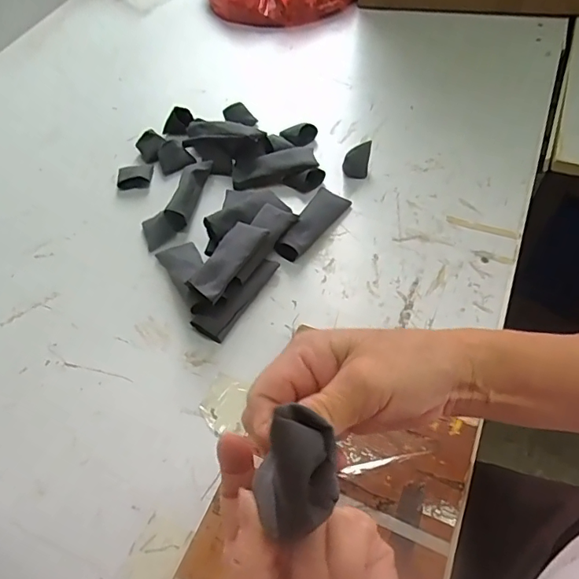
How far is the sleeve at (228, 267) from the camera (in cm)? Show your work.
Endpoints: (253, 225), (200, 294)
Physical span ≈ 8.7 cm
Span in the image = √((253 - 200)² + (294 - 225)²) = 87 px
Focal length ≈ 480 px
Distance = focal length × physical span / span in the image = 480 × 8.7 / 87 = 48.0 cm
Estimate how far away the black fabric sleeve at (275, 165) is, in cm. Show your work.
Endpoints: (232, 180), (315, 158)
Physical span ≈ 10.5 cm
Span in the image = √((315 - 232)² + (180 - 158)²) = 86 px
Distance = focal length × physical span / span in the image = 480 × 10.5 / 86 = 58.6 cm
